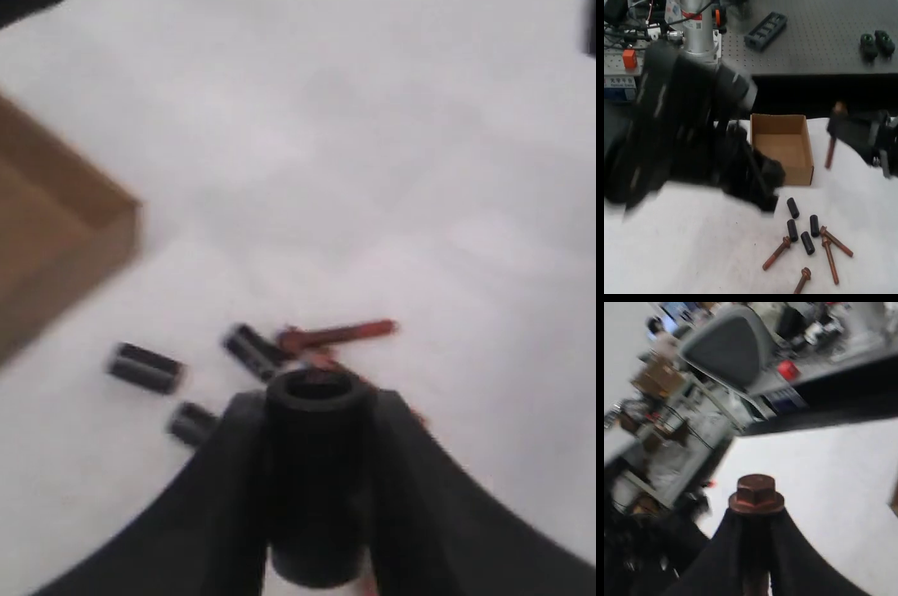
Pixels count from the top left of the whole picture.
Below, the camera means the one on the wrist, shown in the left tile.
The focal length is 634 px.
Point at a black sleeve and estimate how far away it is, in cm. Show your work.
Location: (315, 484)
Edges: (272, 474), (366, 481)
Size in the image = √((366 − 272)² + (481 − 474)²) = 94 px
Real size ≈ 1.6 cm
Distance from the camera = focal length × real size ÷ size in the image = 634 × 1.6 ÷ 94 = 10.8 cm
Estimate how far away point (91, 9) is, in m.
0.49
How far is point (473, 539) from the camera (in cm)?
7.0
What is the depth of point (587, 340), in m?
0.40
